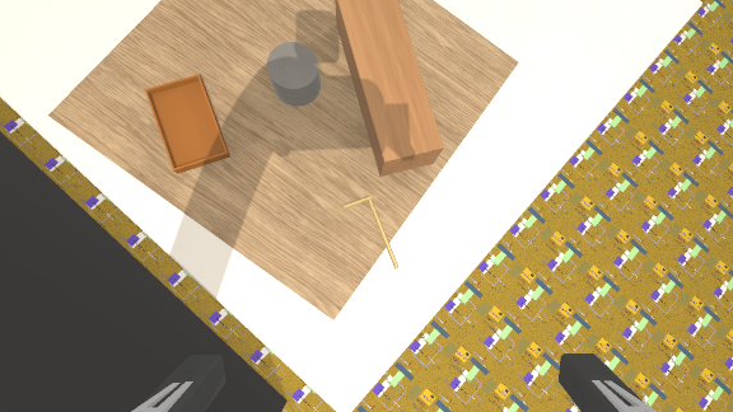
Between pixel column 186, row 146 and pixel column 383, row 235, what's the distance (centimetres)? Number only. 22.9
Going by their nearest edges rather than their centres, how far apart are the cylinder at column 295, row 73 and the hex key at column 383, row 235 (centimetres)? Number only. 12.2
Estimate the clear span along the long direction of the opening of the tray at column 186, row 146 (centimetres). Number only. 9.0
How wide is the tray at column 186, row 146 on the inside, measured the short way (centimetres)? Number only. 5.3
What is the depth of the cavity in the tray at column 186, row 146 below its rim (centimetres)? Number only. 0.9
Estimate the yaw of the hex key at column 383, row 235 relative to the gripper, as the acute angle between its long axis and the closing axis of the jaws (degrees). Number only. 68
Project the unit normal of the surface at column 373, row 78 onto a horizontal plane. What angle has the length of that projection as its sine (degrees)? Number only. 0
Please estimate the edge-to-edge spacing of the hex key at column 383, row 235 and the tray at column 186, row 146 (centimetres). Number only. 13.1
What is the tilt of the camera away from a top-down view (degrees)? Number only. 13
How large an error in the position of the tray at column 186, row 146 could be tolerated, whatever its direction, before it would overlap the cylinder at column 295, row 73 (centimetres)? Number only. 6.9
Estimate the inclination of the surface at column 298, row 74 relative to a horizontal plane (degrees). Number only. 0
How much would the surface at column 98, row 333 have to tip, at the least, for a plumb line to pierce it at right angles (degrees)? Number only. 90
